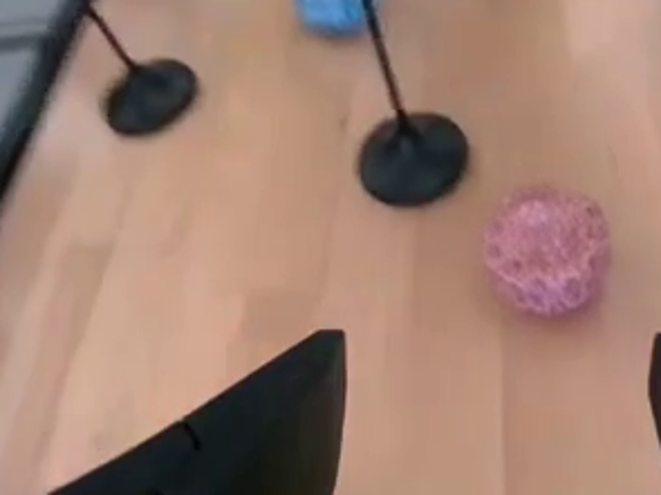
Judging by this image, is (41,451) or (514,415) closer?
(514,415)

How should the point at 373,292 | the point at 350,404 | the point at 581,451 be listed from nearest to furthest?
the point at 581,451
the point at 350,404
the point at 373,292

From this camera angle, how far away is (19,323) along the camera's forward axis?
1.491 feet

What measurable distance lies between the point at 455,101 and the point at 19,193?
0.973 ft

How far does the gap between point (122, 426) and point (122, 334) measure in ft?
0.18

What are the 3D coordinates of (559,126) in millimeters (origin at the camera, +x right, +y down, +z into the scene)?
(136, -72, 418)

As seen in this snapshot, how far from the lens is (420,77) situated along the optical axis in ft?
1.55

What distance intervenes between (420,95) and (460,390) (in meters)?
0.20

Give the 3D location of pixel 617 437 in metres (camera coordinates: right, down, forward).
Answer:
(0.129, 0.086, 0.313)

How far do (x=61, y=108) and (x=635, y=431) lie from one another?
449mm

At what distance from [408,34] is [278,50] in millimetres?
94

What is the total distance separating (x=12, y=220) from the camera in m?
0.51

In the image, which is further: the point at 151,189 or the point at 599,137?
the point at 151,189

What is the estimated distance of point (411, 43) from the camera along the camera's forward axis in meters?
0.49

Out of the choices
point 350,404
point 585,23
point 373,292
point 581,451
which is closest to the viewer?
point 581,451

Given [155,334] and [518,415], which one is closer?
[518,415]

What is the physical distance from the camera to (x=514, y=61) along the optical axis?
1.498 ft

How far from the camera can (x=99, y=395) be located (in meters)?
0.41

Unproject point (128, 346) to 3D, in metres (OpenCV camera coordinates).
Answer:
(-0.109, 0.054, 0.423)

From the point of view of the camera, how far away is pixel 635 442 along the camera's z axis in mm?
310

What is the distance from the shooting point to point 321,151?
18.16 inches

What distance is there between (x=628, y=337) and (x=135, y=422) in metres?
0.25

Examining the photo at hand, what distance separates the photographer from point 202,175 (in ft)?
1.57
